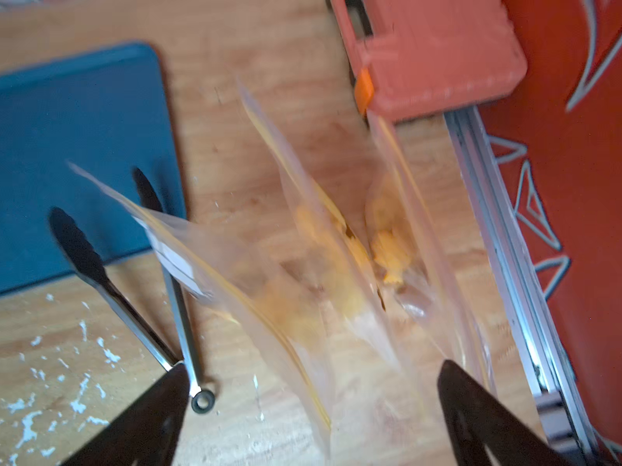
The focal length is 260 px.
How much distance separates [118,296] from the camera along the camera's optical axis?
0.939 feet

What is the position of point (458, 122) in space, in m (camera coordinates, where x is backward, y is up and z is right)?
(-0.358, 0.144, 0.206)

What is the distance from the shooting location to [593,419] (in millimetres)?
299

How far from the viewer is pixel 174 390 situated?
8.9 cm

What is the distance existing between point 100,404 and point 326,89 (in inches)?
17.29

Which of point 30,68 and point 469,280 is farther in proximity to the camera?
point 30,68

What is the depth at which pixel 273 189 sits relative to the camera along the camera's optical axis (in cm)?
32.9

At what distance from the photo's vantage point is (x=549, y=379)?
30.0 centimetres

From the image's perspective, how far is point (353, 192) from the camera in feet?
1.074

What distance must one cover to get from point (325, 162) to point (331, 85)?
106 millimetres

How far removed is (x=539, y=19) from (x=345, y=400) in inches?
17.36

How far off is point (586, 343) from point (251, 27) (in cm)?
56.1

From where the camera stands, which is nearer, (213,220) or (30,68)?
(213,220)

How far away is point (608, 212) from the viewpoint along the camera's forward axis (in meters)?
0.249

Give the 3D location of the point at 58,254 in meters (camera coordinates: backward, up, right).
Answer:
(-0.316, -0.023, -0.300)

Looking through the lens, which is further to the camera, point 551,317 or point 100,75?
point 100,75

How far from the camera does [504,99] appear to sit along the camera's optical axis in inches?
13.18

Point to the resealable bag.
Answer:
(334, 263)
